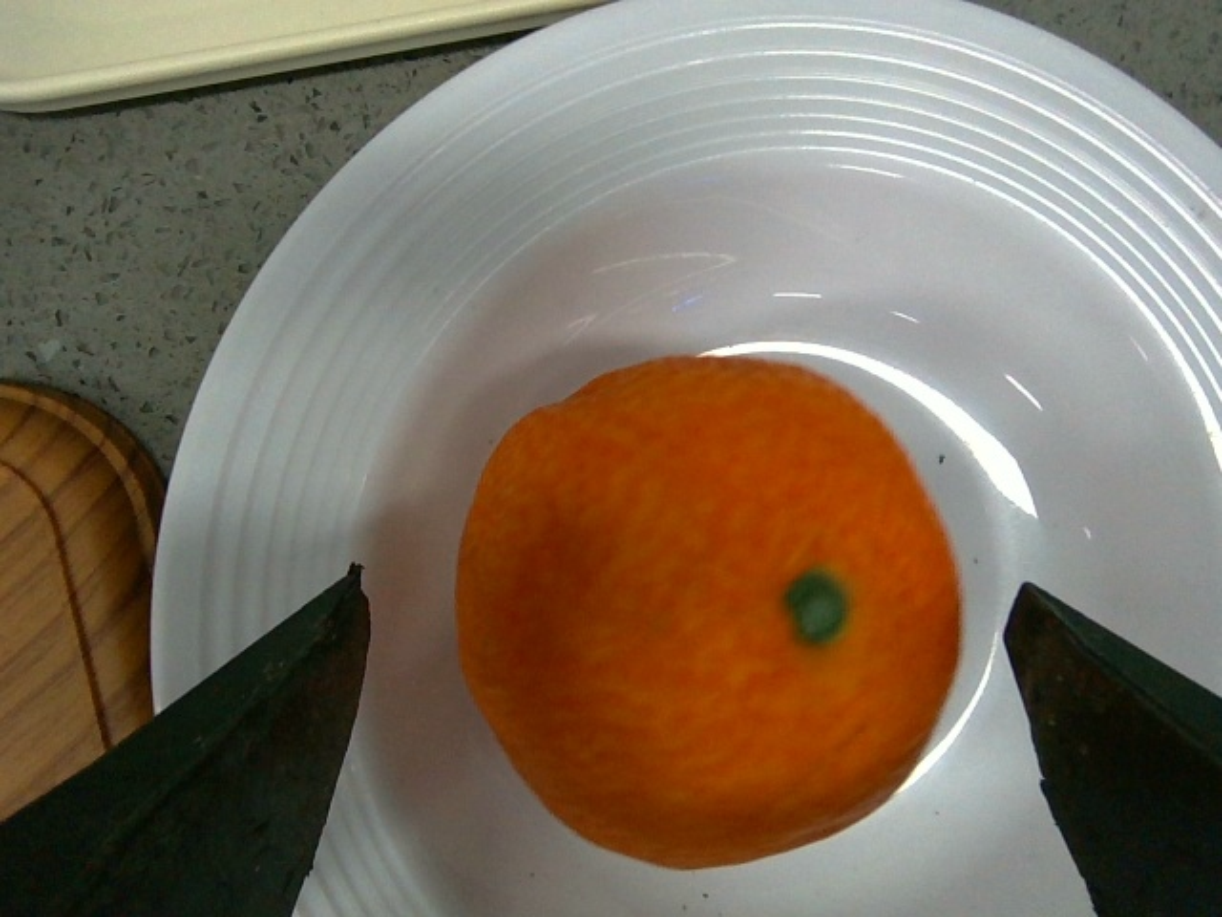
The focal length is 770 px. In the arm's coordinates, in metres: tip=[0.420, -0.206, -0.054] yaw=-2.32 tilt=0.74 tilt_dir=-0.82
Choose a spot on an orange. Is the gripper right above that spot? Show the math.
Orange: pixel (705, 608)
Spot straight below the gripper: (687, 608)
Error right in the picture ~ -0.002 m
Error up in the picture ~ -0.001 m
Picture right, in the arm's axes = (cos(yaw), sin(yaw)) = (cos(-2.32), sin(-2.32)) = (-0.681, -0.732)
Picture up, in the arm's axes = (-sin(yaw), cos(yaw)) = (0.732, -0.681)
Move = error right * picture right + error up * picture up = -0.002 * (-0.681, -0.732) + (-0.001) * (0.732, -0.681) = (0.001, 0.002) m
Goal = tip + move = (0.420, -0.206) + (0.001, 0.002) = (0.421, -0.204) m
Distance to move = sqrt(0.001**2 + 0.002**2) = 0.002 m
Lined up (within 0.02 m)? 0.002 < 0.02, so yes
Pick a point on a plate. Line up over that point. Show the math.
Plate: pixel (571, 249)
Spot straight below the gripper: (687, 608)
Error right in the picture ~ -0.017 m
Error up in the picture ~ 0.062 m
Picture right, in the arm's axes = (cos(yaw), sin(yaw)) = (cos(-2.32), sin(-2.32)) = (-0.681, -0.732)
Picture up, in the arm's axes = (-sin(yaw), cos(yaw)) = (0.732, -0.681)
Move = error right * picture right + error up * picture up = -0.017 * (-0.681, -0.732) + 0.062 * (0.732, -0.681) = (0.057, -0.030) m
Goal = tip + move = (0.420, -0.206) + (0.057, -0.030) = (0.477, -0.236) m
Distance to move = sqrt(0.057**2 + (-0.030)**2) = 0.064 m
Lined up already (within 0.02 m)? 0.064 >= 0.02, so no
